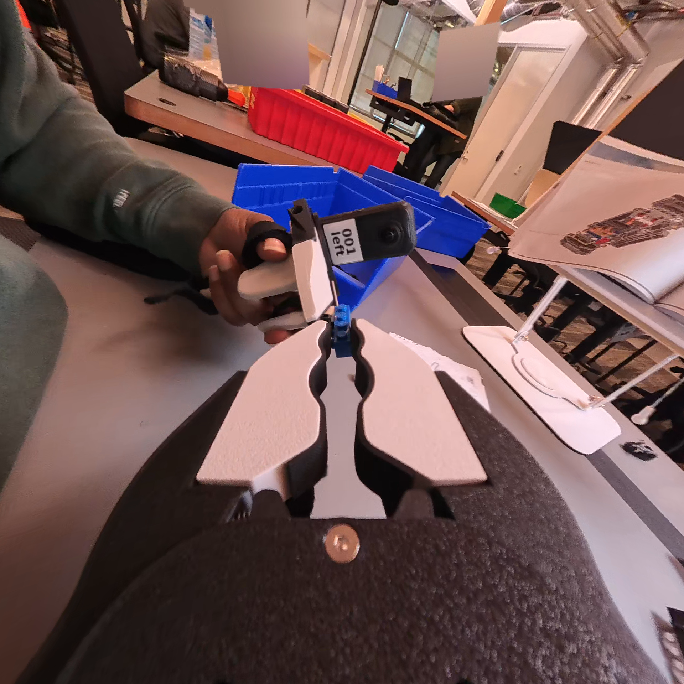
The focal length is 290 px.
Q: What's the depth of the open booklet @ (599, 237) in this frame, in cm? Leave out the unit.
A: 31.6
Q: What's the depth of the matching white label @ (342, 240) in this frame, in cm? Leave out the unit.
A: 26.4
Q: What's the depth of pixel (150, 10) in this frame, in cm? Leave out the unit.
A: 205.7
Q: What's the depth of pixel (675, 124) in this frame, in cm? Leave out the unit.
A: 31.7
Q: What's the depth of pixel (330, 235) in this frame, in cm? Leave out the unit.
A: 26.4
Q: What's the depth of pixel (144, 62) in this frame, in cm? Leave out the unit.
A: 217.4
